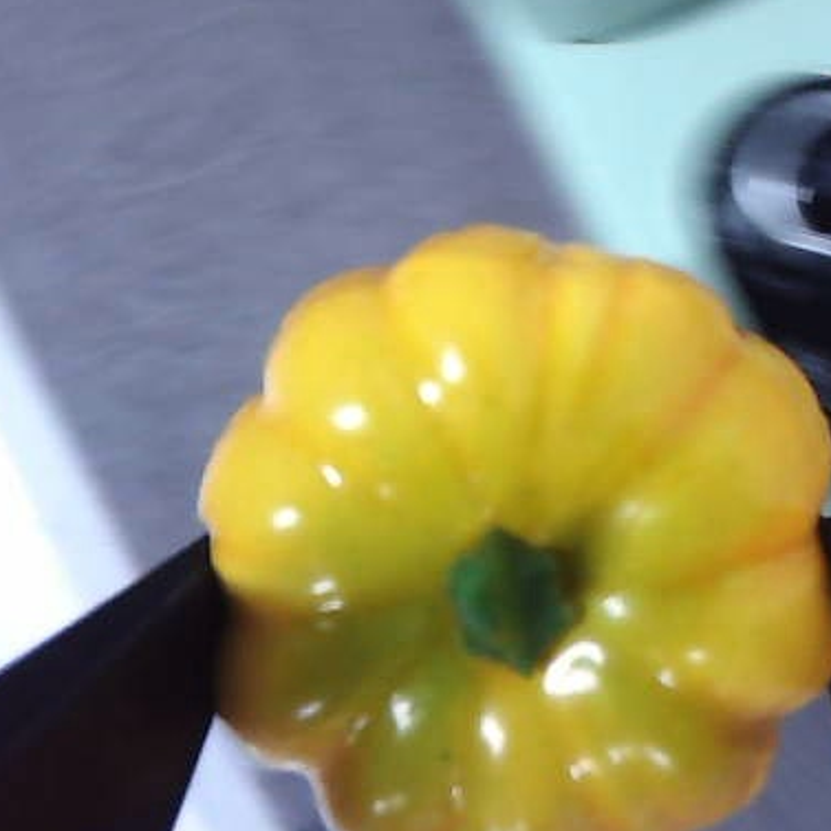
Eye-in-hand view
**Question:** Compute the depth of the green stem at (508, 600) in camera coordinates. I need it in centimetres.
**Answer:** 9.2

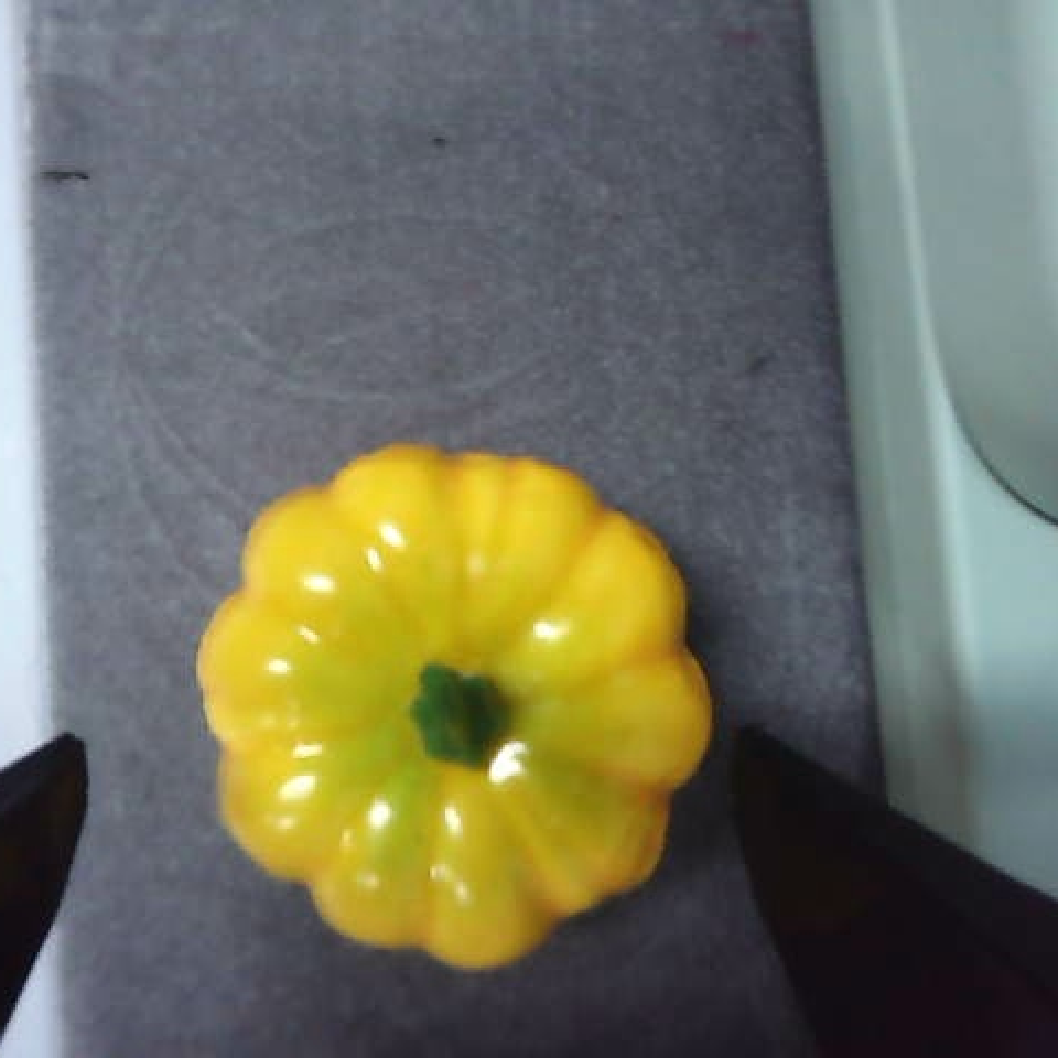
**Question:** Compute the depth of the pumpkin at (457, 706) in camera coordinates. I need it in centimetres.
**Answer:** 13.7

